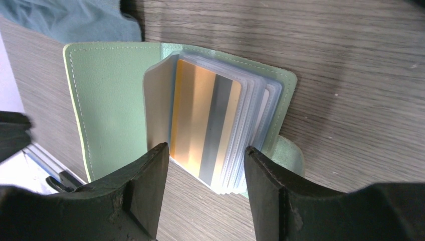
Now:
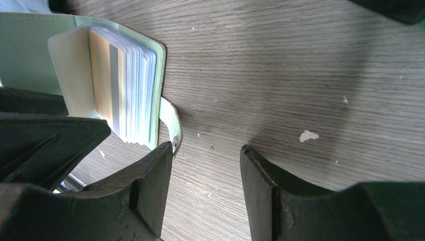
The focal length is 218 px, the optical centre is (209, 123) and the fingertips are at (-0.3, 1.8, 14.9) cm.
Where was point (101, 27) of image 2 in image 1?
[193, 55]
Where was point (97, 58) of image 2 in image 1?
[186, 93]
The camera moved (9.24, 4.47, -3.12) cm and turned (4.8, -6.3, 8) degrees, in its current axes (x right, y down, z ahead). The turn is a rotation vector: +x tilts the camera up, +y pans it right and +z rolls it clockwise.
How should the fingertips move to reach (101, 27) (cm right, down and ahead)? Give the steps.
In image 1: (193, 55)
Lens distortion: small
With the camera's turn undone = (193, 55) rotated by (-4.8, 6.3, -8) degrees = (209, 76)
Disparity in x = 209 − 101 = 108 px
Pixels from centre = 209 − 209 = 0 px
Depth = (focal length × move right − pixels from centre × move ahead) / disparity = (218 × 9.24 − 0 × (-3.12)) / 108 = (2014.32 − 0) / 108 = 2014.32 / 108 = 18.7 cm
Right of the camera = (x − centre x) × depth / focal length = (101 − 209) × 18.7 / 218 = -9.3 cm
Down from the camera = (y − centre y) × depth / focal length = (27 − 123) × 18.7 / 218 = -8.2 cm
Offset = (right, down, depth) − fingertips = (-9.3, -8.2, 18.7) − (-0.3, 1.8, 14.9) = (-9.0, -10.0, 3.8) cm
Is that point where the fingertips would close? no
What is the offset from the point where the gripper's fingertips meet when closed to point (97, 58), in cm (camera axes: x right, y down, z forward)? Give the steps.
In image 1: (186, 93)
Lens distortion: small
With the camera's turn undone = (186, 93) rotated by (-4.8, 6.3, -8) degrees = (207, 113)
Disparity in x = 207 − 97 = 110 px
Pixels from centre = 207 − 209 = -2 px
Depth = (focal length × move right − pixels from centre × move ahead) / disparity = (218 × 9.24 − (-2) × (-3.12)) / 110 = (2014.32 − 6.24) / 110 = 2008.08 / 110 = 18.3 cm
Right of the camera ≈ -9.6 cm
Down from the camera ≈ -5.4 cm
Offset = (right, down, depth) − fingertips = (-9.6, -5.4, 18.3) − (-0.3, 1.8, 14.9) = (-9.3, -7.2, 3.4) cm
Is that point where the fingertips would close? no
